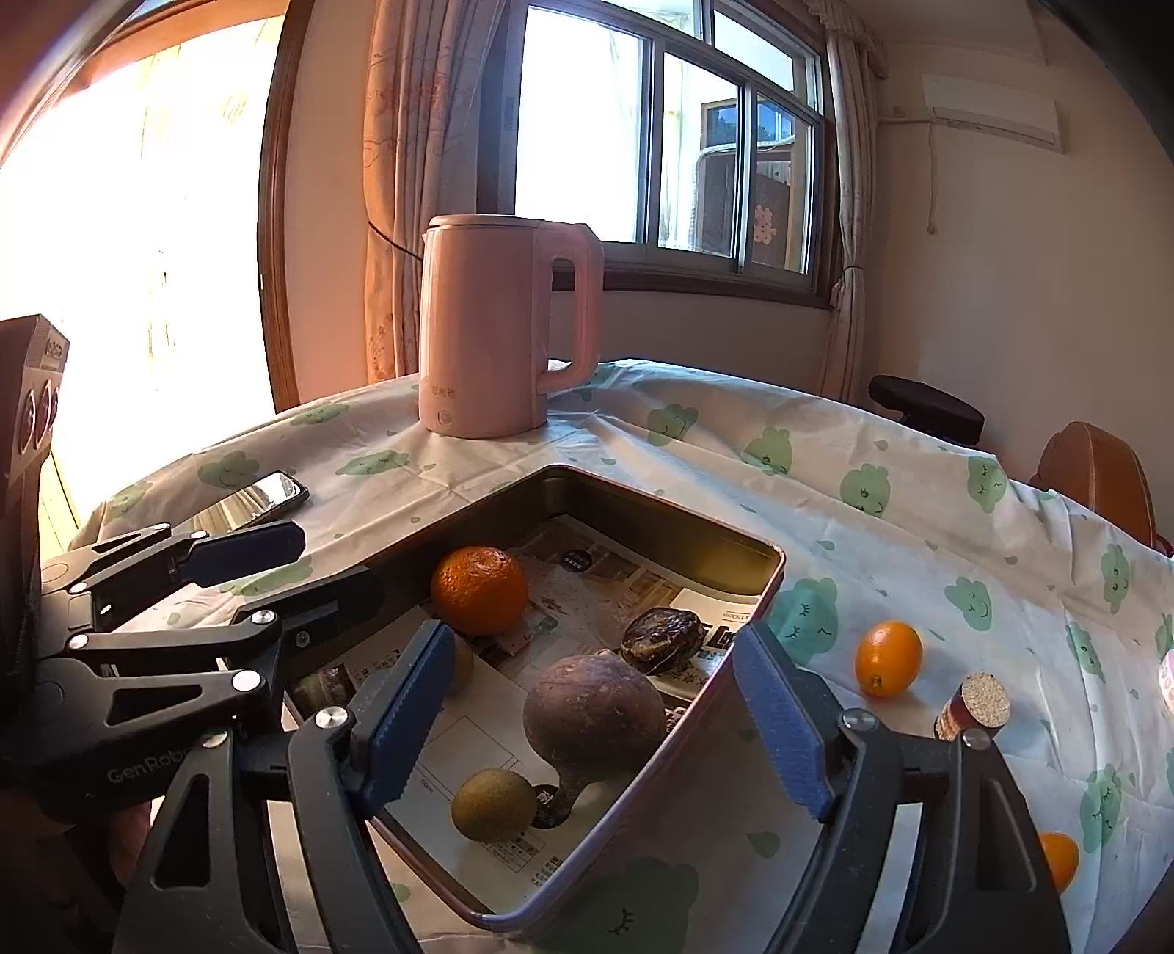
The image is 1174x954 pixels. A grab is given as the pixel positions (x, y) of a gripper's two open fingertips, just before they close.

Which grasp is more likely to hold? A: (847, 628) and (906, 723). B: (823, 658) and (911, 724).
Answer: A

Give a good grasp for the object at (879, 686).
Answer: [[838, 641], [923, 701]]

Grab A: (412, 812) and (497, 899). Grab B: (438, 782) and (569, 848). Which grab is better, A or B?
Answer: B

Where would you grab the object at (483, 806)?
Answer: [[458, 779], [545, 858]]

